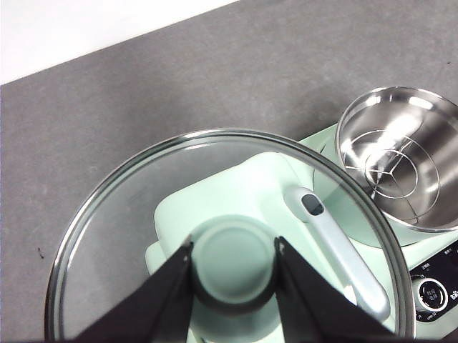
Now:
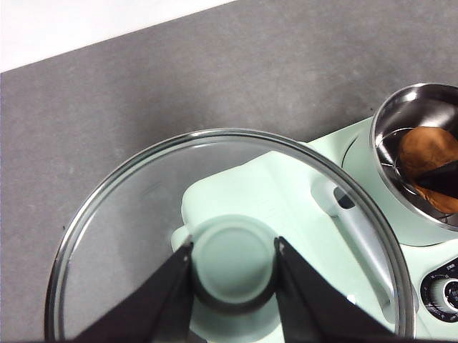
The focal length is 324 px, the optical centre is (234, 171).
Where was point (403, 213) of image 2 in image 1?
hidden
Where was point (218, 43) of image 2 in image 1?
[190, 55]
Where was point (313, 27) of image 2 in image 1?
[283, 35]
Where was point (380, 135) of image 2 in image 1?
[347, 139]
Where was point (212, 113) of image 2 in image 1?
[186, 126]
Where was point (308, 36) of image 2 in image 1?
[278, 44]
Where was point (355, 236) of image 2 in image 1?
[325, 242]
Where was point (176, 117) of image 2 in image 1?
[150, 131]
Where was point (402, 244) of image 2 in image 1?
[377, 246]
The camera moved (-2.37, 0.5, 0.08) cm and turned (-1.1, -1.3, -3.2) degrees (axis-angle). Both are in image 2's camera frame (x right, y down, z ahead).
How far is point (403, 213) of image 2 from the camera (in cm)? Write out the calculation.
In image 1: hidden, so can't triangulate
Depth by eye ≈ 30.1 cm
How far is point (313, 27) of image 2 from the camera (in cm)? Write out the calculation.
In image 1: (283, 35)
Lens distortion: small
With the camera's turn undone = (283, 35) rotated by (1.1, 1.3, 3.2) degrees = (299, 30)
Disparity in x = 299 - 313 = -14 px
Pixels from centre = 299 - 234 = 65 px
Depth = (focal length · move right - pixels from centre · move ahead) / disparity = (324 · (-2.37) - 65 · 0.08) / (-14) = (-767.88 - 5.2) / (-14) = -773.08 / (-14) = 55.2 cm
